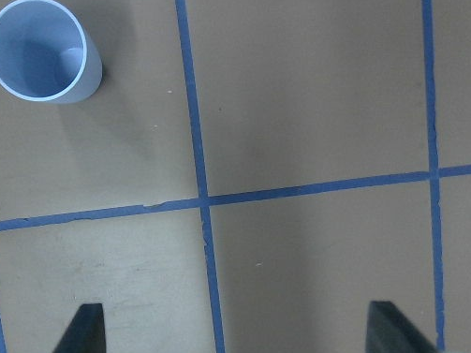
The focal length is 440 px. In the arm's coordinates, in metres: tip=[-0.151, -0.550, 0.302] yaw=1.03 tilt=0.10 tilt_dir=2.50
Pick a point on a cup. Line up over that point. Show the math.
Cup: at (42, 56)
Where the gripper would land: (218, 213)
Error right in the picture ≈ -0.168 m
Error up in the picture ≈ 0.157 m
Picture right, in the arm's axes = (cos(yaw), sin(yaw)) = (cos(1.03), sin(1.03)) = (0.515, 0.857)
Picture up, in the arm's axes = (-sin(yaw), cos(yaw)) = (-0.857, 0.515)
Move = error right × picture right + error up × picture up = -0.168 × (0.515, 0.857) + 0.157 × (-0.857, 0.515) = (-0.221, -0.063) m
Target = tip + move = (-0.151, -0.550) + (-0.221, -0.063) = (-0.372, -0.613) m
Length of the move = √((-0.221)² + (-0.063)²) = 0.230 m
Lined up before the move (within 0.02 m)? 0.230 ≥ 0.02, so no
